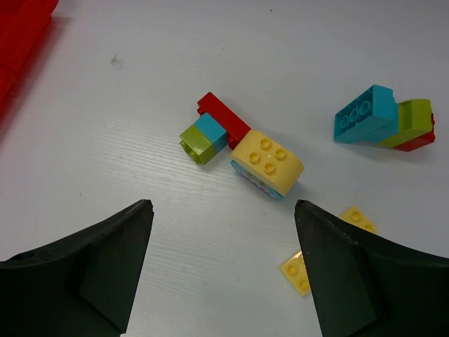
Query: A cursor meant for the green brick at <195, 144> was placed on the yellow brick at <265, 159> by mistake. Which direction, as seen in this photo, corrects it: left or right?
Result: left
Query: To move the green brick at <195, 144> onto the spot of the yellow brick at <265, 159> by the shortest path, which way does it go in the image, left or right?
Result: right
